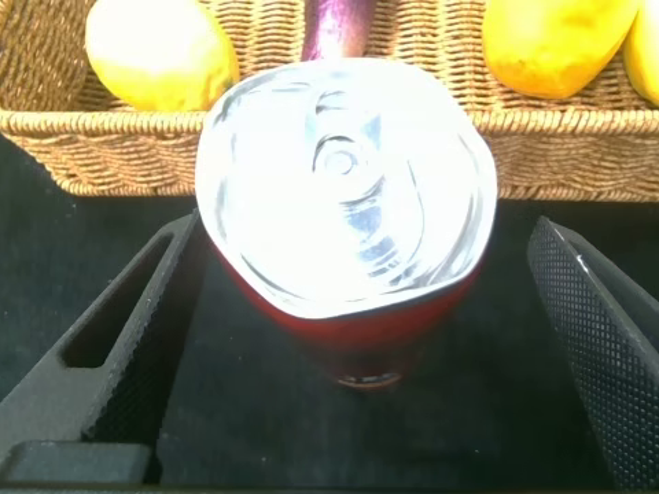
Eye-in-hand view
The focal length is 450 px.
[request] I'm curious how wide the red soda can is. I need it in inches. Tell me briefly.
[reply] The red soda can: about 2.1 inches.
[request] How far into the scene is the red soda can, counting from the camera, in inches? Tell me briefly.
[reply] It's about 3.2 inches away.
